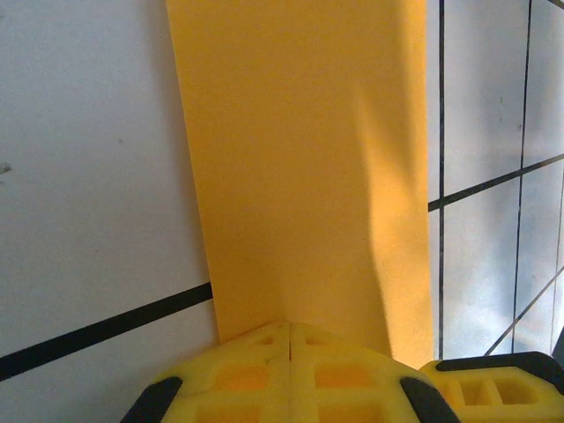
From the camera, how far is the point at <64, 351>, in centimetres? 6.1 centimetres
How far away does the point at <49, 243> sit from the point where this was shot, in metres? 0.058 metres
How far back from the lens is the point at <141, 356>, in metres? 0.070 metres
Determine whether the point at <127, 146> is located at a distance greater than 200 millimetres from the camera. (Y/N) N
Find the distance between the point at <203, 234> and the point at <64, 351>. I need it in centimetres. 3.3 centimetres
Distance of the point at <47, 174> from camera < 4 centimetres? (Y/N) N
